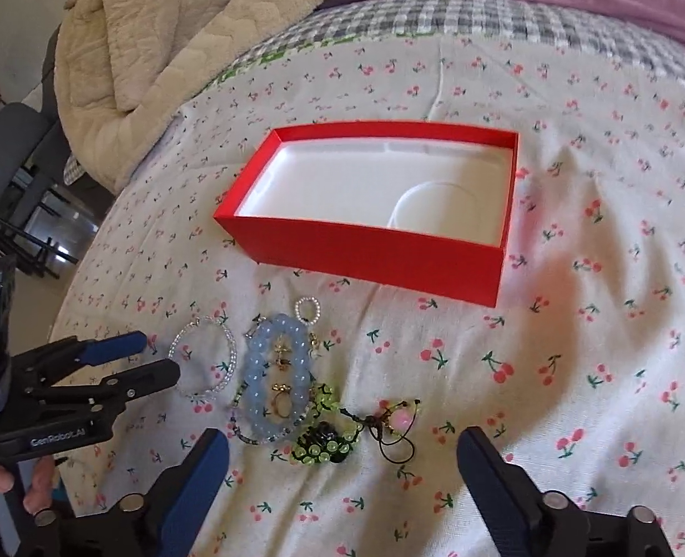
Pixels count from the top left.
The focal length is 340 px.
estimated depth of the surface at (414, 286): 19.8 cm
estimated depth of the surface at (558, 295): 16.8 cm
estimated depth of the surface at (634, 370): 11.7 cm
